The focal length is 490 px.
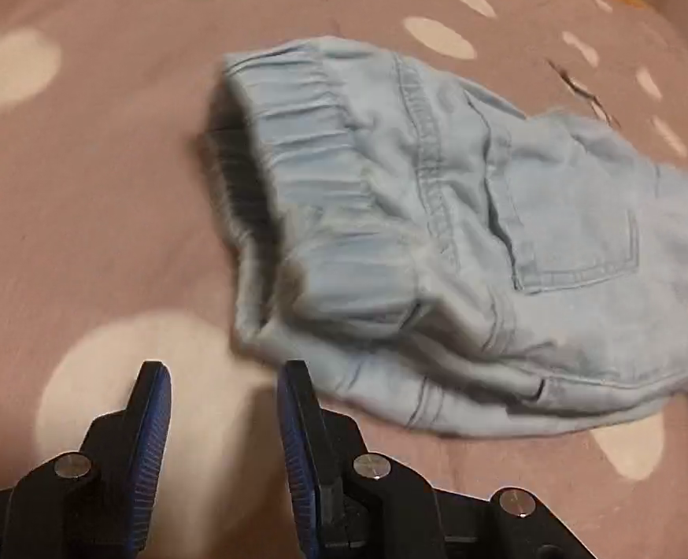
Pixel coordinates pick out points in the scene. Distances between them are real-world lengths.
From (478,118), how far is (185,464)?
0.585 feet

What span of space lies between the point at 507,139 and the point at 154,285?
6.46 inches

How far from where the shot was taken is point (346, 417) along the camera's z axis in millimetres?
103

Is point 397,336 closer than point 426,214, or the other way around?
point 397,336

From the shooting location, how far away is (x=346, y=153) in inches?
6.61

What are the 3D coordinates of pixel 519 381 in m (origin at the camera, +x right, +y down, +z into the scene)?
(0.066, 0.037, 0.169)

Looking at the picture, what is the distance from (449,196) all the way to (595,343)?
90 millimetres

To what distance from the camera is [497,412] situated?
0.549 feet

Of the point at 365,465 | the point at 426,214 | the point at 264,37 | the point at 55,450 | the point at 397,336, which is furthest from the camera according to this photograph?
the point at 264,37

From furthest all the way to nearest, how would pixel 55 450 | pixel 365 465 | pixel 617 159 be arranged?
1. pixel 617 159
2. pixel 55 450
3. pixel 365 465

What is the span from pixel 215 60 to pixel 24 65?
10.0 cm

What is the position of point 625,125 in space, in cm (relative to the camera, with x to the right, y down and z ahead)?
(33.3, -16.3, 47.0)

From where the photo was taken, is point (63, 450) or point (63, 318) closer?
point (63, 450)

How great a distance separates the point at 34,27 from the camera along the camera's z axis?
19.5 centimetres

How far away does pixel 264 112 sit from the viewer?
163 mm

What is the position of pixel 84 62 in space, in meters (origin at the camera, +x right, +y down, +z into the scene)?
(-0.123, -0.107, 0.195)

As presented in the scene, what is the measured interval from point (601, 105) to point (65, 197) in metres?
0.535

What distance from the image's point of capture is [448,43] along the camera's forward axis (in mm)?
378

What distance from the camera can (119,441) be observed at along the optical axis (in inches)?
3.11

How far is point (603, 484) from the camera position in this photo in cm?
17.3

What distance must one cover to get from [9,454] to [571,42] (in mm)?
737

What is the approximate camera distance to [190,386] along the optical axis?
133mm
